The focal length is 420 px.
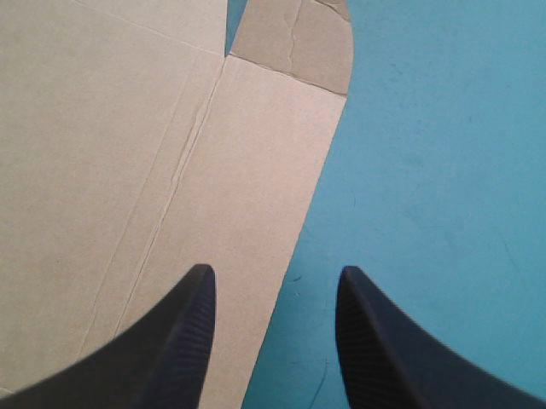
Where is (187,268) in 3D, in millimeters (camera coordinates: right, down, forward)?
(-60, 60, 301)

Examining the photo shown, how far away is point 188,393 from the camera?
9.3cm

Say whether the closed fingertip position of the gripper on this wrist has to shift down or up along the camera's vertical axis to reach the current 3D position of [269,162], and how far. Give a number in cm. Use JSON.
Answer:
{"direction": "up", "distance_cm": 4.9}

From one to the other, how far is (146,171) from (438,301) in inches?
9.16

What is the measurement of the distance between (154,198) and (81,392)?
0.254 m

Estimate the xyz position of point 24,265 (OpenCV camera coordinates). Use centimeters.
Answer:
(-17.2, 5.6, 29.6)

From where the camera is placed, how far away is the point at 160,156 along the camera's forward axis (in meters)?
0.314

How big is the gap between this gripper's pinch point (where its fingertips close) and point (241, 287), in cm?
18.5

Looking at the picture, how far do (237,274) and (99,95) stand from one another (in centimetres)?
17.0

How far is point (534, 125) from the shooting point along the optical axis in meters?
0.331

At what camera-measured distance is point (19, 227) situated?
0.985 ft

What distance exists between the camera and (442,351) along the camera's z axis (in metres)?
0.079

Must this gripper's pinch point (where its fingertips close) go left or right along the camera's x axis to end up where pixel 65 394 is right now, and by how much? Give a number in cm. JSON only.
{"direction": "left", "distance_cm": 3.1}

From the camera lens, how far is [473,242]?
1.032 ft

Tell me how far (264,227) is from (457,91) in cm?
18.5

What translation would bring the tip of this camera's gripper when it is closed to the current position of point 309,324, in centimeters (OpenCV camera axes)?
(2.5, 6.7, 17.7)

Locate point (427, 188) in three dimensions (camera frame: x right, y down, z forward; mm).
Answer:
(118, 3, 320)

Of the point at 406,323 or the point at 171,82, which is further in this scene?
the point at 171,82

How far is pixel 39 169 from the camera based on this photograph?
1.010 ft

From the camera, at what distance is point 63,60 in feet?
1.058

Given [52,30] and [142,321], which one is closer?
[142,321]

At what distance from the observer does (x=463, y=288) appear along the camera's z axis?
12.14 inches

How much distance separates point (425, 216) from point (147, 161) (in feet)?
0.692

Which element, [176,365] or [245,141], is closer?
[176,365]

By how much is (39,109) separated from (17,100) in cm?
1.8
